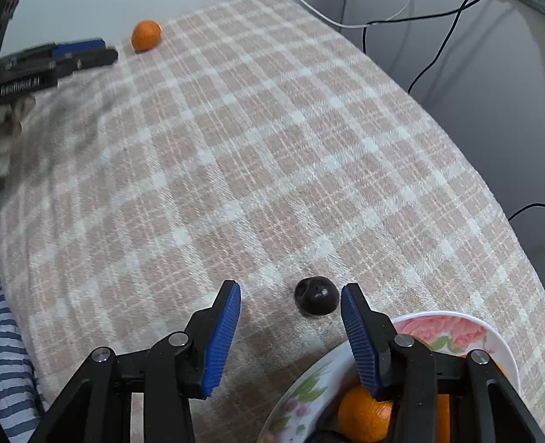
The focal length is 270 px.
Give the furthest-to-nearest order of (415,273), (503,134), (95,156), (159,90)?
(503,134) > (159,90) > (95,156) > (415,273)

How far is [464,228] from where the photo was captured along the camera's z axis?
169 mm

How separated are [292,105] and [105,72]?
0.767ft

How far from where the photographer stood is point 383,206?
6.93 inches

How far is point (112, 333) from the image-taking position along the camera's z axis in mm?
145

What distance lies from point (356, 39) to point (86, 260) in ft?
1.741

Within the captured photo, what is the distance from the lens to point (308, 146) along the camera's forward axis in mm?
193

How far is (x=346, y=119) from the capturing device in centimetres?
20.2

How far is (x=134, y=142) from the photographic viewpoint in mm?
195

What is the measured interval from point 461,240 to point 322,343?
0.129 m

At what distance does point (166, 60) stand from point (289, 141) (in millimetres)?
178

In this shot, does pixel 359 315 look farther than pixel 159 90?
No

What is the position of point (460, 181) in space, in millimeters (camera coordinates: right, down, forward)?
(157, -34, 183)

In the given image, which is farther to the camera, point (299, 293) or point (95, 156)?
point (95, 156)

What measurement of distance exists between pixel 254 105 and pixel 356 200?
0.113 meters

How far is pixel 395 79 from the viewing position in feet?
1.265

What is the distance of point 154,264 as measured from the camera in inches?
6.36

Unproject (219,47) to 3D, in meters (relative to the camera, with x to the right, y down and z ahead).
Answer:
(-0.060, -0.186, 0.240)

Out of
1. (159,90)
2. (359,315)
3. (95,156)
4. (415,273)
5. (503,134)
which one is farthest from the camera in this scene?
(503,134)

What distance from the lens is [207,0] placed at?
0.274m

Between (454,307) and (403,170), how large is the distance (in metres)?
0.110

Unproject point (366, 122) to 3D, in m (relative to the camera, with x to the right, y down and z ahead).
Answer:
(0.077, -0.082, 0.201)

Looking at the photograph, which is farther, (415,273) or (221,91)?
(221,91)
